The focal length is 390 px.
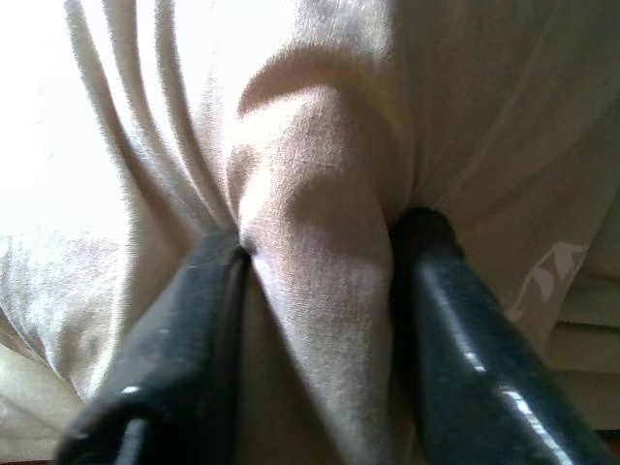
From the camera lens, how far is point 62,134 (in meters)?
0.108

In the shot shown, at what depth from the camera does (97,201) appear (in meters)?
0.101

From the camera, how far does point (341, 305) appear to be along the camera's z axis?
67 millimetres

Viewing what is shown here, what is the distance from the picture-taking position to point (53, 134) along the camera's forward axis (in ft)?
0.359

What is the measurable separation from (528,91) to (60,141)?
0.122m

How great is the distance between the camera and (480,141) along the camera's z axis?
0.289ft

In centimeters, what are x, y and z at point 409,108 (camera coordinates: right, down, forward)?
(1.9, -2.4, 7.5)

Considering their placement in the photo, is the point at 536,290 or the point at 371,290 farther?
the point at 536,290

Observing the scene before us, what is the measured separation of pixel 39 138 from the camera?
111mm

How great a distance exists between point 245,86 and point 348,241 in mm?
35

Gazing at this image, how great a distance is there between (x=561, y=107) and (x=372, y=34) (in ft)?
0.181

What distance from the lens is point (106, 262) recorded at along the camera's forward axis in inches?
3.88

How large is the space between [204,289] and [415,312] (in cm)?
3.7

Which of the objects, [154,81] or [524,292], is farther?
[524,292]

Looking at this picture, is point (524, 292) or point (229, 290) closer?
point (229, 290)

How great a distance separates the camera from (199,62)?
8.4 centimetres

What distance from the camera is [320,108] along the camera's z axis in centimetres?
6.8

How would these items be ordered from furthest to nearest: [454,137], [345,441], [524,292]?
[524,292]
[454,137]
[345,441]

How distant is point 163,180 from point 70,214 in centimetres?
3.3

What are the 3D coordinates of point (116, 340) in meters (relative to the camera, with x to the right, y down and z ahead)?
(-0.048, 0.027, 0.095)

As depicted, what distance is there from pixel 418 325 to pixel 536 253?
0.216 feet

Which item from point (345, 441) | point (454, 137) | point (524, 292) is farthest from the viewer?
point (524, 292)

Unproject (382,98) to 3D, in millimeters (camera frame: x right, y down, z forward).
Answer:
(13, -24, 71)
